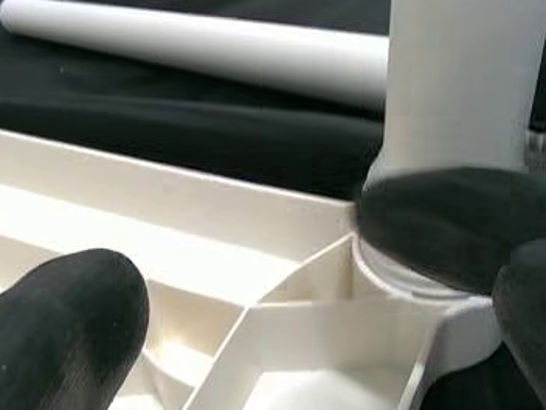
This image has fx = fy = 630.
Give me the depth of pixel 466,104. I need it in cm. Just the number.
13.6
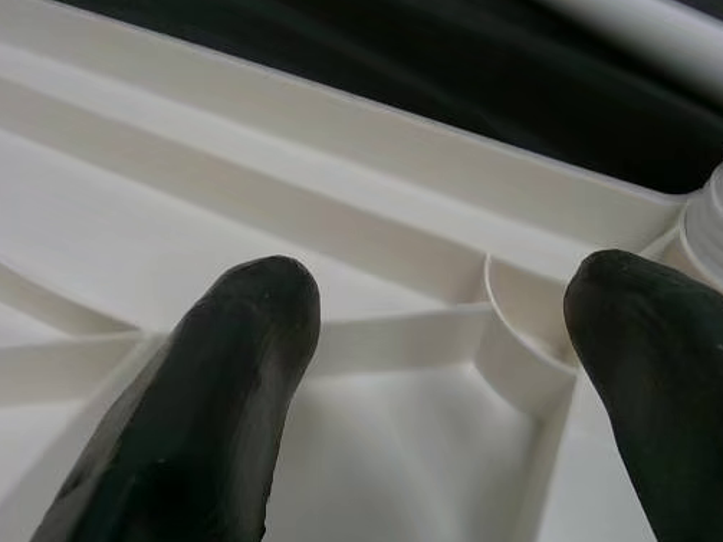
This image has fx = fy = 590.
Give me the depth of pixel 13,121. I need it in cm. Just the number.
25.6
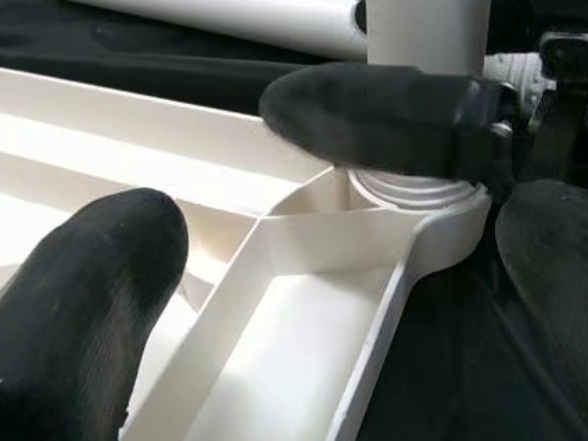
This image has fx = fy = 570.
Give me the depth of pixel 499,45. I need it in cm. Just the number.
16.6
